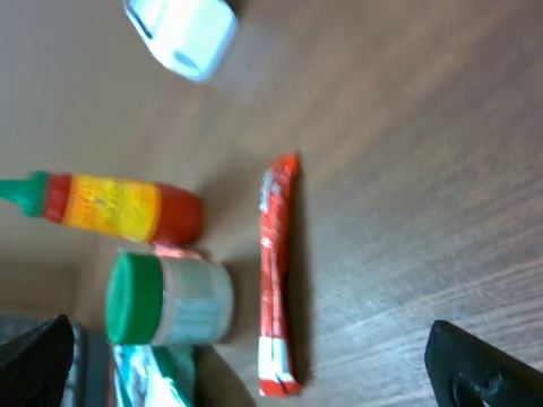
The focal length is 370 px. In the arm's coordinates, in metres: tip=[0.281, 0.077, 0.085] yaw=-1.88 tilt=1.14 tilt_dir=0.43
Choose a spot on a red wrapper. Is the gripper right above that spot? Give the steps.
Red wrapper: pixel (279, 384)
Where the gripper would land: (451, 332)
Gap right in the image ≈ -0.100 m
Gap up in the image ≈ -0.031 m
Image right, in the arm's axes = (cos(yaw), sin(yaw)) = (cos(-1.88), sin(-1.88)) = (-0.304, -0.953)
Image up, in the arm's axes = (-sin(yaw), cos(yaw)) = (0.953, -0.304)
Move = gap right × image right + gap up × image up = -0.100 × (-0.304, -0.953) + (-0.031) × (0.953, -0.304) = (0.001, 0.105) m
New position = tip + move = (0.281, 0.077) + (0.001, 0.105) = (0.282, 0.182) m
Distance to move = √(0.001² + 0.105²) = 0.105 m
Lined up (within 0.02 m)? 0.105 ≥ 0.02, so no
